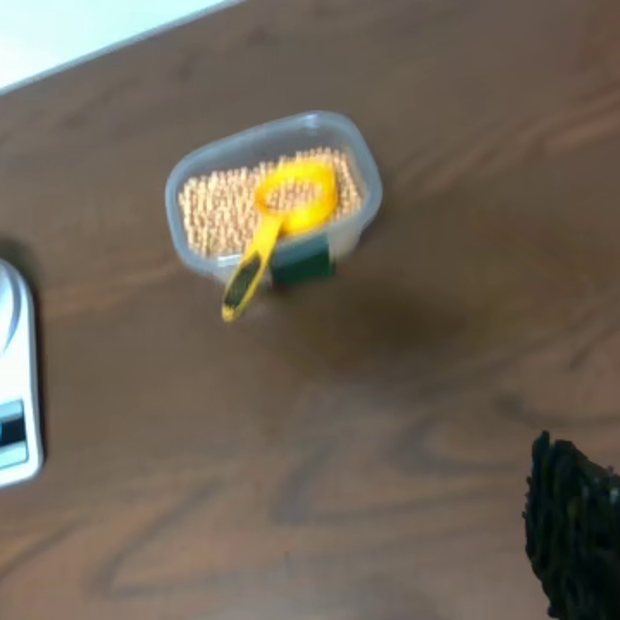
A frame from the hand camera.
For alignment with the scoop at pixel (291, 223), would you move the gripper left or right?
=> Right
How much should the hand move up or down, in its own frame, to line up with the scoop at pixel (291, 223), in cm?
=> Down 4.3cm
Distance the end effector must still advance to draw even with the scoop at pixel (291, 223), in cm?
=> 32.7cm
